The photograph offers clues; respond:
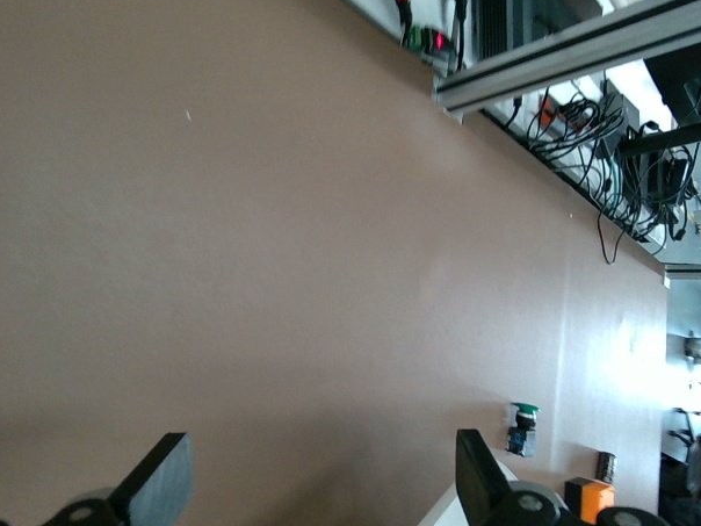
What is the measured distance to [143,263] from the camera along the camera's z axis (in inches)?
13.29

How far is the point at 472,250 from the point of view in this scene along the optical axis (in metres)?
0.64

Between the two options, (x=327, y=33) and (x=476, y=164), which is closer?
(x=327, y=33)

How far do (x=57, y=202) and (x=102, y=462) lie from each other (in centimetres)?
18.4

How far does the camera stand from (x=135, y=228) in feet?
1.09

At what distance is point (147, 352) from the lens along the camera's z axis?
13.33 inches

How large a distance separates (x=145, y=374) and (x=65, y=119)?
0.19 meters

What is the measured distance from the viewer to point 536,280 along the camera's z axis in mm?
774

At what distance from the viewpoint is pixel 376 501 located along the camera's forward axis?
0.50 m

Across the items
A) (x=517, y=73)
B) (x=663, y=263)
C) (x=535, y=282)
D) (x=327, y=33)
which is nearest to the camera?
(x=327, y=33)

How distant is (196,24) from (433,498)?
587 millimetres

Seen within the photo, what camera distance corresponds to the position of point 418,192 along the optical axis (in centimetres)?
55.6

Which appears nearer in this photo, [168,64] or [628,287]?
[168,64]

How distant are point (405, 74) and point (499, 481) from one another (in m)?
0.51

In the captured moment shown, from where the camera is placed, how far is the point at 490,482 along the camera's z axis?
115 mm

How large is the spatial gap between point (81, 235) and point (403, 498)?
45.1cm

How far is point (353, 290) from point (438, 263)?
0.501 feet

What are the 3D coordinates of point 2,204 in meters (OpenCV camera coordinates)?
(-0.217, -0.036, 0.281)

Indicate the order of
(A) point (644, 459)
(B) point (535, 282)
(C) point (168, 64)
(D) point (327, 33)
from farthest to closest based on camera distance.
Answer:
1. (A) point (644, 459)
2. (B) point (535, 282)
3. (D) point (327, 33)
4. (C) point (168, 64)

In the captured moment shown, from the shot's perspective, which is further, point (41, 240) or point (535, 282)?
point (535, 282)

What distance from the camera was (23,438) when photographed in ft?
0.94

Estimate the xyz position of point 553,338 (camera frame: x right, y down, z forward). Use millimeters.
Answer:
(374, 139, 821)

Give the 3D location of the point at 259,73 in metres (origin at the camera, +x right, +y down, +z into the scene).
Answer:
(-0.082, -0.170, 0.406)
